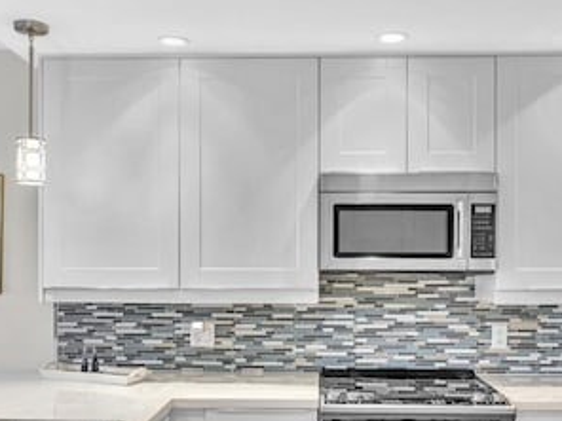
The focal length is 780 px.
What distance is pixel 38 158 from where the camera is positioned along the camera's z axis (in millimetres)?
2719

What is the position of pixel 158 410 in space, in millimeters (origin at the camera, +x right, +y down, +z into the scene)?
(-430, 705, 2692)

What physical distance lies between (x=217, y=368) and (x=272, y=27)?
1591 mm

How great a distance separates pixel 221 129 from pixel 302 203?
18.6 inches

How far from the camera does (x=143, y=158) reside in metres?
3.39

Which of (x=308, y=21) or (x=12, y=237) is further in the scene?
(x=12, y=237)

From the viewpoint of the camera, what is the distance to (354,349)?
3.62 meters

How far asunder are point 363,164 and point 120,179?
1.04 metres

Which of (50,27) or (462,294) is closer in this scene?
(50,27)

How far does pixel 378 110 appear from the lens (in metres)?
3.36

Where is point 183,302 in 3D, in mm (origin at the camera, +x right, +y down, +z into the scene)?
(-439, 417, 3486)

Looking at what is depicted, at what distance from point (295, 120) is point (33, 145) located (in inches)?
44.5

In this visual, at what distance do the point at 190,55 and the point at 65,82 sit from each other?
0.55m

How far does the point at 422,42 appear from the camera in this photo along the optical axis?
3192 mm

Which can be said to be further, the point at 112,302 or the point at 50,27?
the point at 112,302

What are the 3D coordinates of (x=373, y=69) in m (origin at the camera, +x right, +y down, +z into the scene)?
(0.39, -0.59, 3.37)

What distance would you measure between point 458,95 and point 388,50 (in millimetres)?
355

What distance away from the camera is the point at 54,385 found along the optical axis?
3.24 meters

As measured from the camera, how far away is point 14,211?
3.77 metres

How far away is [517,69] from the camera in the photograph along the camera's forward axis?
3.33 metres

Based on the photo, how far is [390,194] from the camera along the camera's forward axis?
3290 millimetres
